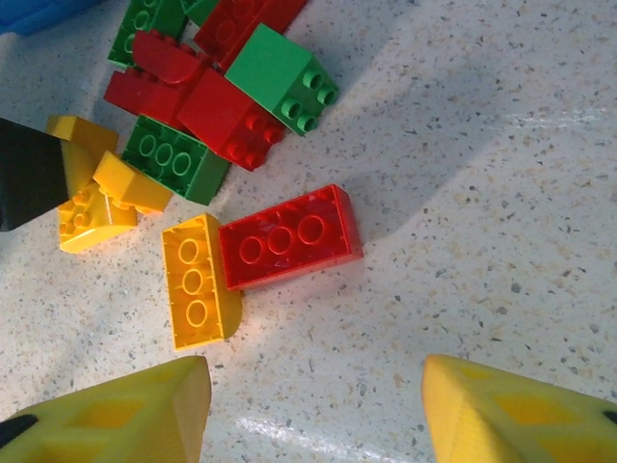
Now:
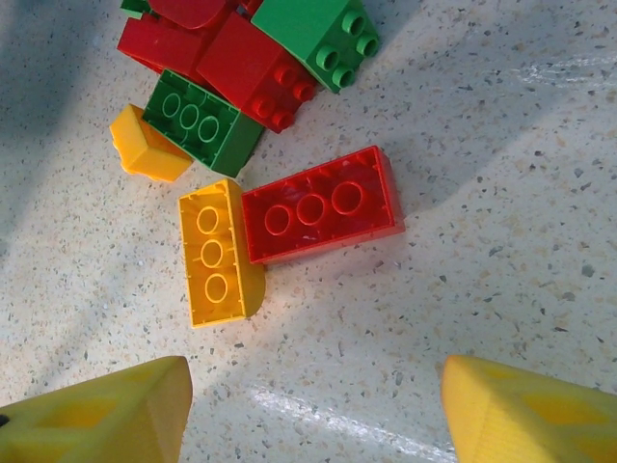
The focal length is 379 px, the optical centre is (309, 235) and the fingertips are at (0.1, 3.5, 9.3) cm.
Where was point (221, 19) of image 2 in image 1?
[198, 75]
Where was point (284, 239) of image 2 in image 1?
[258, 267]
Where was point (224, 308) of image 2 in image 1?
[204, 331]
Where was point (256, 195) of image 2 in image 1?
[232, 228]
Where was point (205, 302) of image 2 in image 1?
[187, 326]
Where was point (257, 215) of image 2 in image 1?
[233, 246]
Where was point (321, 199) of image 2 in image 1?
[289, 231]
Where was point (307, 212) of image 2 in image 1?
[276, 243]
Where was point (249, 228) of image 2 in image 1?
[225, 257]
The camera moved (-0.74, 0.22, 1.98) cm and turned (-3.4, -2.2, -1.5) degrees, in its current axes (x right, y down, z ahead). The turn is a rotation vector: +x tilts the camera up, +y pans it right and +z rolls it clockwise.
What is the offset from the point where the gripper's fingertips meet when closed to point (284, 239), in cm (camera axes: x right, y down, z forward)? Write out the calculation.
In image 1: (258, 267)
Lens distortion: small, but the parallax is too slight for a reliable depth
Estimated depth ≈ 15.9 cm
Right of the camera = (x - centre x) · depth / focal length = (284 - 309) · 15.9 / 379 = -1.0 cm
Down from the camera = (y - centre y) · depth / focal length = (239 - 235) · 15.9 / 379 = 0.2 cm
Offset = (right, down, depth) - fingertips = (-1.0, 0.2, 15.9) - (0.1, 3.5, 9.3) = (-1.1, -3.3, 6.6) cm
If I closed now, would that point be between the fingertips? no
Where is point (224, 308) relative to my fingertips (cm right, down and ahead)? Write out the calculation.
In image 1: (204, 331)
Lens distortion: small
Without the rotation = (204, 331) rotated by (3.4, 2.2, 1.5) degrees = (219, 304)
Parallax in x = 219 - 224 = -5 px, too small to triangulate
Estimated depth ≈ 16.8 cm
Right of the camera = (x - centre x) · depth / focal length = (224 - 309) · 16.8 / 379 = -3.8 cm
Down from the camera = (y - centre y) · depth / focal length = (308 - 235) · 16.8 / 379 = 3.2 cm
Offset = (right, down, depth) - fingertips = (-3.8, 3.2, 16.8) - (0.1, 3.5, 9.3) = (-3.9, -0.3, 7.5) cm
If I closed now, would that point be between the fingertips? no
